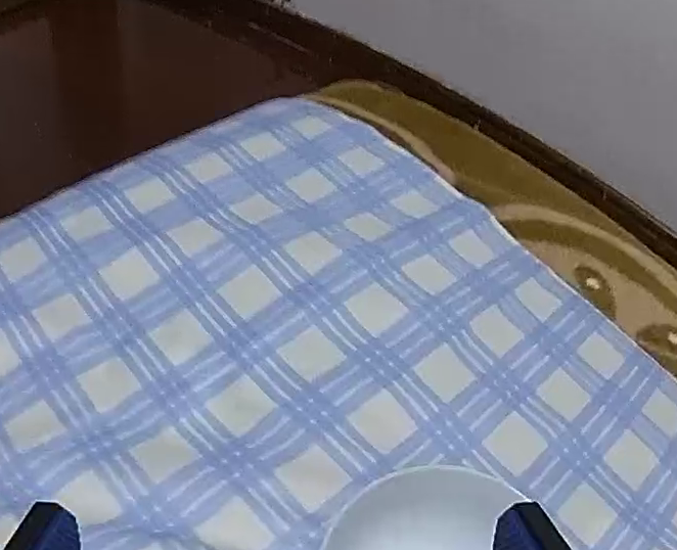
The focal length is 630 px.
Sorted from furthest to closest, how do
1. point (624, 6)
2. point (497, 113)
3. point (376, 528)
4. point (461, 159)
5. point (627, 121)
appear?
1. point (497, 113)
2. point (627, 121)
3. point (624, 6)
4. point (461, 159)
5. point (376, 528)

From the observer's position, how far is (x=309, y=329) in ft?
1.20

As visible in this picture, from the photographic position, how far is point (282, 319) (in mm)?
367

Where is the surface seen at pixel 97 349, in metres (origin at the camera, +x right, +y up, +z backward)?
(-0.138, -0.041, -0.341)

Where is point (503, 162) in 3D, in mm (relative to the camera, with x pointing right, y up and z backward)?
(149, 103, -550)

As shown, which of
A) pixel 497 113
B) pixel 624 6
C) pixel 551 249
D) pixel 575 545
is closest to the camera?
pixel 575 545

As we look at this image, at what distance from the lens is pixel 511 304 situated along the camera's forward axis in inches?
15.78

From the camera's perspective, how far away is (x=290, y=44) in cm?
160.4

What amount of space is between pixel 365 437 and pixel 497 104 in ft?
3.71

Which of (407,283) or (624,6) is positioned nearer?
(407,283)

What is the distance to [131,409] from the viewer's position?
31.9 cm

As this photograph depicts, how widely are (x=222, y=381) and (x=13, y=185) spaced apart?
1.00 metres

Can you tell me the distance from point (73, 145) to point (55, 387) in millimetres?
1055

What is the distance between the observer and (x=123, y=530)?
270 mm

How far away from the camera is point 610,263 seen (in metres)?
0.47

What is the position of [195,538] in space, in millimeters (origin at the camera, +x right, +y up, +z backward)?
(-66, -123, -272)

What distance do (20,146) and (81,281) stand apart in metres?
1.03

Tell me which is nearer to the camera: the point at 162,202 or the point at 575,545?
the point at 575,545

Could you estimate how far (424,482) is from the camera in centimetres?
26.7

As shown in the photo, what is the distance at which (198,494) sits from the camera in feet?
0.95

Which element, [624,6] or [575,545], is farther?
[624,6]

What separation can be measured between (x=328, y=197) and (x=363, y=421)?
7.09 inches

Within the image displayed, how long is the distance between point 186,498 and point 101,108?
1263 millimetres
